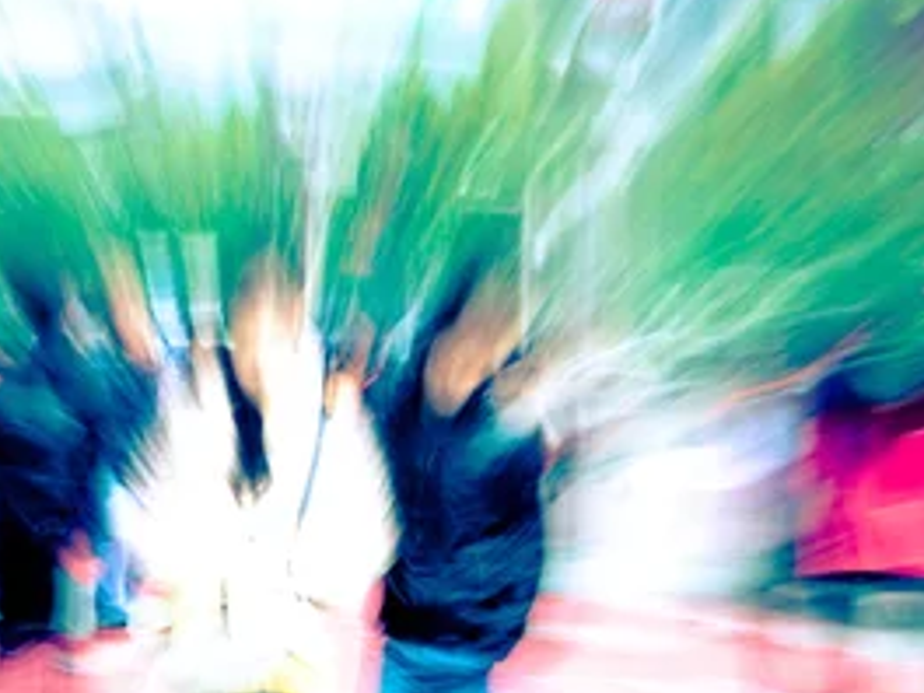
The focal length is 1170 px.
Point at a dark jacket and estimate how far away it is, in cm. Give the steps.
Position in the image: (460, 519)
Edge pixels: (428, 337), (481, 656)
Apparent span = √((481 − 428)² + (656 − 337)²) = 323 px
Physical span ≈ 68.3 cm
Distance from the camera = focal length × physical span ÷ apparent span = 1170 × 68.3 ÷ 323 = 247.4 cm
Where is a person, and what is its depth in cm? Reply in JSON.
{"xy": [253, 603], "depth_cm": 248.7}
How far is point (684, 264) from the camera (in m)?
2.419
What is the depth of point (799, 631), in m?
2.382
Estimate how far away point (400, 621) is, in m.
2.495
